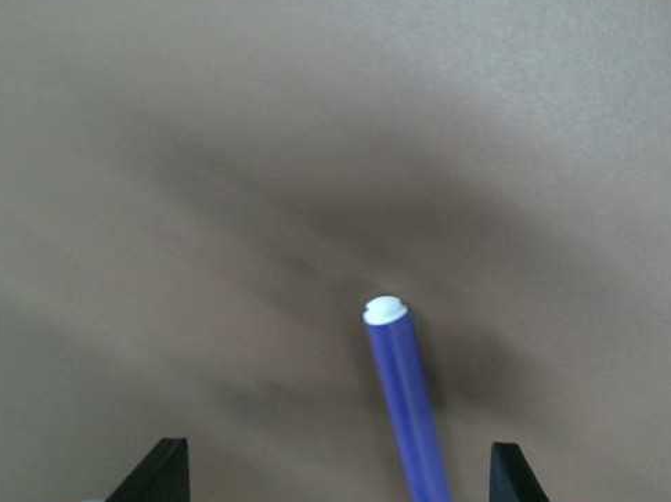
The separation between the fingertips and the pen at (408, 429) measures forty-three millimetres.
